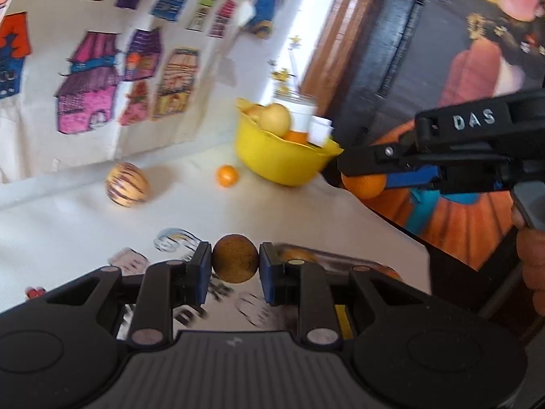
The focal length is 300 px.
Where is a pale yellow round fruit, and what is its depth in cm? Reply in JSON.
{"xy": [274, 119], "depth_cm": 45.6}
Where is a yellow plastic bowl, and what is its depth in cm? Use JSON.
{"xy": [280, 164], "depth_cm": 49.7}
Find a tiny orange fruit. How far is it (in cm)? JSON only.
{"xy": [227, 176], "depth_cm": 46.2}
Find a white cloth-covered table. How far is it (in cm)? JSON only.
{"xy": [11, 261], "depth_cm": 20.5}
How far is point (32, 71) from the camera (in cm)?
21.3
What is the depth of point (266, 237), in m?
0.394
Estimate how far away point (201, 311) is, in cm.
25.4
